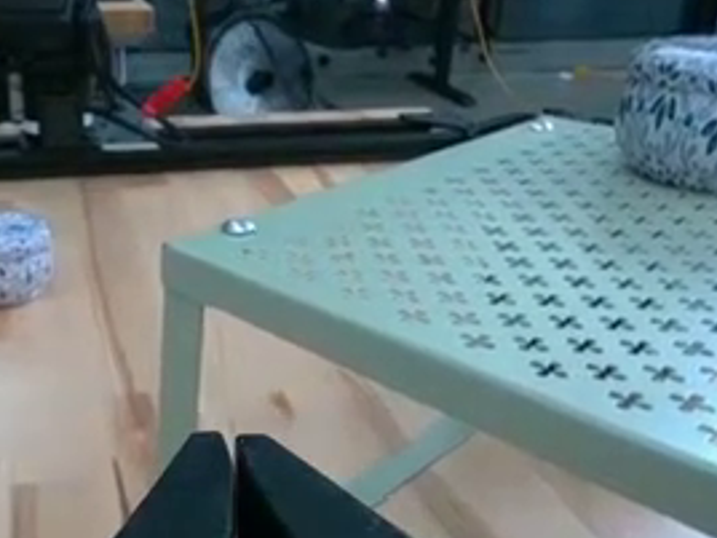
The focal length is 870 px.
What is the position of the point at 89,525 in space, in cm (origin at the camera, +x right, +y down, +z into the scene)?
(-10.2, 9.9, 31.7)

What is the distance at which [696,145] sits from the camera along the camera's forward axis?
0.951ft

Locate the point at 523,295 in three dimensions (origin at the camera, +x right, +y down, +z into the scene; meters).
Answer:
(0.037, 0.007, 0.219)

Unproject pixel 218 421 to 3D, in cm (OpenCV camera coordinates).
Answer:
(-6.5, 7.0, 39.7)

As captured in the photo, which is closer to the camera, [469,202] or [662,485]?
[662,485]

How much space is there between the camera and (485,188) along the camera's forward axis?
0.293 metres

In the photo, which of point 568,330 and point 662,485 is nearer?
point 662,485

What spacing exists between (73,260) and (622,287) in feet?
1.311

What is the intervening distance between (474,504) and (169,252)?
7.59 inches

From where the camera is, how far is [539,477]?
1.267ft

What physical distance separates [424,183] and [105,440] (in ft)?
0.604

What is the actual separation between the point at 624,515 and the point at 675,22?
5.061 meters

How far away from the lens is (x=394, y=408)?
16.75 inches

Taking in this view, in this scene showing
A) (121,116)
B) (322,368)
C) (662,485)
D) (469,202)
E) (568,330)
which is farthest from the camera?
(121,116)

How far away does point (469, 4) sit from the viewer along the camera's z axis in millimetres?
5227

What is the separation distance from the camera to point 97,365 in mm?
429

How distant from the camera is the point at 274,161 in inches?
30.13

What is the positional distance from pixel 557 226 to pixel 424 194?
0.134 feet

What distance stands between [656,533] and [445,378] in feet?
0.709

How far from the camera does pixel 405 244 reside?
9.57 inches

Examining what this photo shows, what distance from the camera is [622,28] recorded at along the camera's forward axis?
17.000 ft

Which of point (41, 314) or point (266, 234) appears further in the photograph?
point (41, 314)

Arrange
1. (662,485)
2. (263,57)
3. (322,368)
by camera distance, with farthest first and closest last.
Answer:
(263,57) > (322,368) > (662,485)
